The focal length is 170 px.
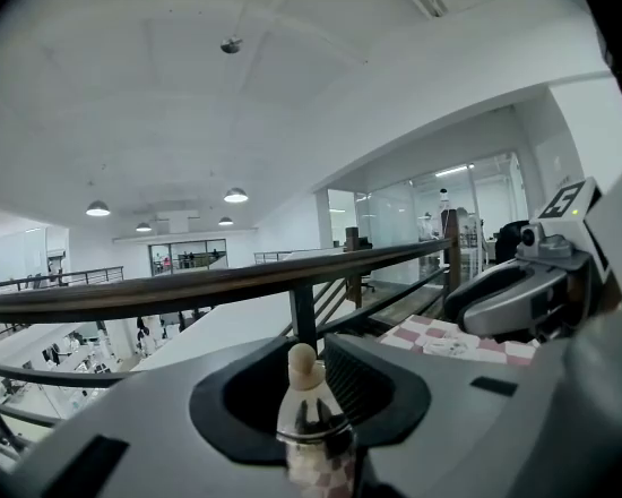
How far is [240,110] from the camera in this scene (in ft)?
7.62

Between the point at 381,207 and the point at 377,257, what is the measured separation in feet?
13.20

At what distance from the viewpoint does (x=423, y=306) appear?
94.6cm

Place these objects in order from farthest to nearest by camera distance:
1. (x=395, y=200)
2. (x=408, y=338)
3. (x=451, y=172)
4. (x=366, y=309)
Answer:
(x=395, y=200) > (x=451, y=172) > (x=366, y=309) > (x=408, y=338)

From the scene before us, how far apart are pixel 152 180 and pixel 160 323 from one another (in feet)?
15.75

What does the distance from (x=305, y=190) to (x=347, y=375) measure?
3417mm

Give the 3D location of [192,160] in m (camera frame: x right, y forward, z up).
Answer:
(-2.703, 3.166, 2.063)

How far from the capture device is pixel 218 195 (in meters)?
4.73

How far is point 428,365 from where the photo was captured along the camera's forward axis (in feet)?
0.18

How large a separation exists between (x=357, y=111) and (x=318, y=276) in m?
2.50

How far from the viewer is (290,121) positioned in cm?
281.1

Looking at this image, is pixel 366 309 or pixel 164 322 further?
pixel 164 322

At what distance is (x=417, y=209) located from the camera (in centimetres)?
343.6

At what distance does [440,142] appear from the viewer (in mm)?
2111

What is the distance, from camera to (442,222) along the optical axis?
4.562 ft

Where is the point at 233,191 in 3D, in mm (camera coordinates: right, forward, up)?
(-1625, 3290, 1212)

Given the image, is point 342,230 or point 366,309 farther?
point 342,230

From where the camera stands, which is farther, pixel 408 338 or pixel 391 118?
pixel 391 118

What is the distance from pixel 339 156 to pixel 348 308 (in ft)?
7.68

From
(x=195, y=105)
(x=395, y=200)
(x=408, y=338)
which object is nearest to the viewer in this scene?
(x=408, y=338)

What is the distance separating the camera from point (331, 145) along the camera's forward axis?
8.010ft

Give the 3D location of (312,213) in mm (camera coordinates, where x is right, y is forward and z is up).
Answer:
(40, 3572, 758)

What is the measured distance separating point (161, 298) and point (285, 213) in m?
4.29
